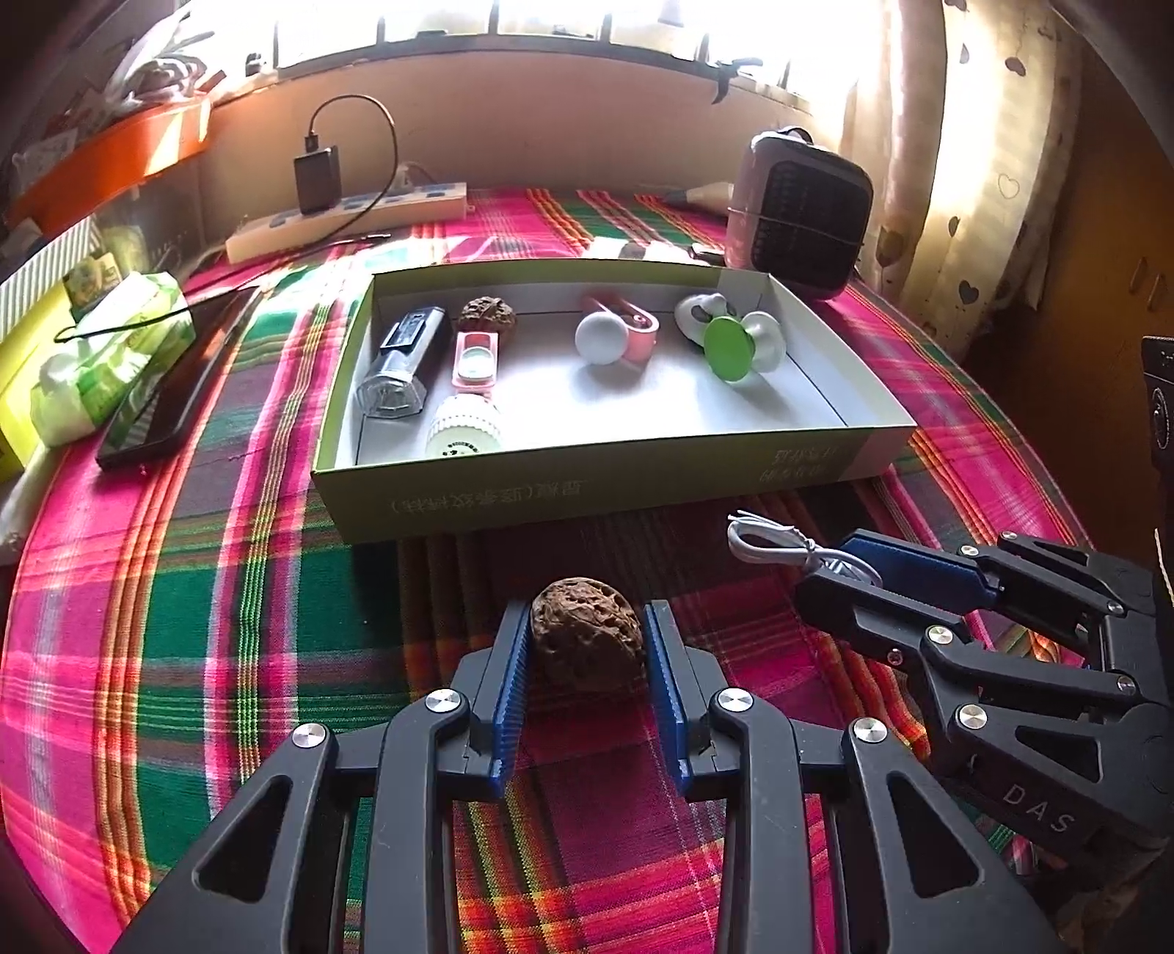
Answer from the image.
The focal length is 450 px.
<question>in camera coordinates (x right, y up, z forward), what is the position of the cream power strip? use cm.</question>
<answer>(-14.4, 27.1, 33.3)</answer>
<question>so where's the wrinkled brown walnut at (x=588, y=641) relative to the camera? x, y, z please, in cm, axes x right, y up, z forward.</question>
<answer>(0.0, -3.3, 10.1)</answer>
